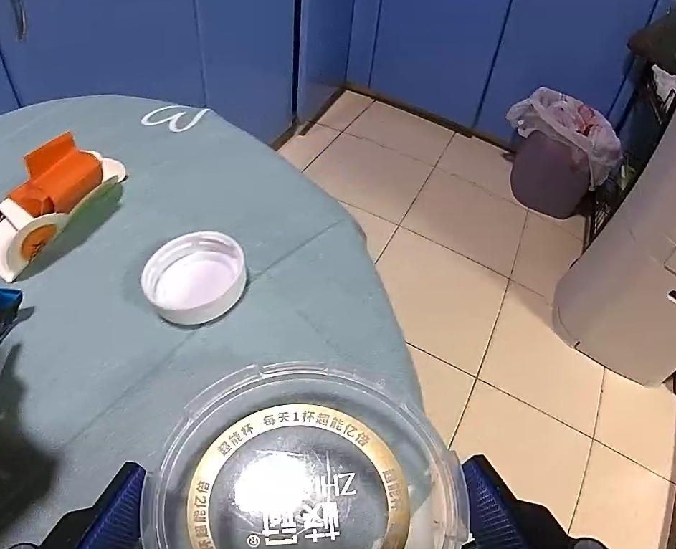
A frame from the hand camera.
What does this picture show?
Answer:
A gripper holds a clear plastic lid with a gold ring over a cloth-covered table in a room with blue cabinets and a tiled floor.
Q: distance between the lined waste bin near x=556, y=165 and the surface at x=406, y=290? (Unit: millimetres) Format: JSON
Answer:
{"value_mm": 563}
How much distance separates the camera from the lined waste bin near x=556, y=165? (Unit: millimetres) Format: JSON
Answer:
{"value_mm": 1054}
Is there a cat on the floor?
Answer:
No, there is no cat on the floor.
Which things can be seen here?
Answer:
Clear lid, white cap, orange object, tablecloth, blue cabinets, lined bin, tiled floor
